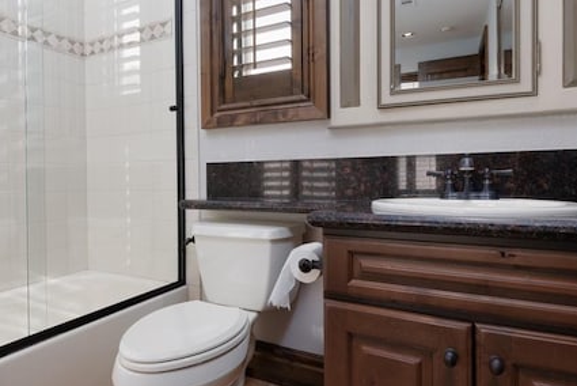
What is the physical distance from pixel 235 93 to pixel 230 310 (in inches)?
37.7

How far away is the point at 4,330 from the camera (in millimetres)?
1557

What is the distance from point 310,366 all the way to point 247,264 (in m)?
0.56

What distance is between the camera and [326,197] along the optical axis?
158 cm

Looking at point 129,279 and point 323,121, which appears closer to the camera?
point 323,121

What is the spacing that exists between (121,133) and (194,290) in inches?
39.2

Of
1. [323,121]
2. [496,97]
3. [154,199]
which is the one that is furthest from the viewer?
[154,199]

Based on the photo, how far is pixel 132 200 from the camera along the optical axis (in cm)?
212

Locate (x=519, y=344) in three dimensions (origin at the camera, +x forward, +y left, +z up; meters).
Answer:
(0.85, -0.47, -0.31)

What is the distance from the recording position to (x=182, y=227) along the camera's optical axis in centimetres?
193

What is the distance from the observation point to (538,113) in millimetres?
1309

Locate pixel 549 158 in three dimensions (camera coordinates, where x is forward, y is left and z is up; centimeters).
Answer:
(130, -82, 11)

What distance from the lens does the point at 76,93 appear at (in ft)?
6.93

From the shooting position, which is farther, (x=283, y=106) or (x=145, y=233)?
(x=145, y=233)

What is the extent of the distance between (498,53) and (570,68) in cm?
20

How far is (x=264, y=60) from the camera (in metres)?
1.68

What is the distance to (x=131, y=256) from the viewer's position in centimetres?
211

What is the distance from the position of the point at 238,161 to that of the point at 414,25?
90 centimetres

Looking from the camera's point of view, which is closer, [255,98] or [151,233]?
[255,98]

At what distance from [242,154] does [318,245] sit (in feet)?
2.24

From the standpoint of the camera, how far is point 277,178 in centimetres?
167

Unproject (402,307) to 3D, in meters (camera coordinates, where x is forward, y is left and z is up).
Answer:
(0.95, -0.26, -0.27)

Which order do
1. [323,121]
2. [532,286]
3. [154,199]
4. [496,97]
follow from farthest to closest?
1. [154,199]
2. [323,121]
3. [496,97]
4. [532,286]
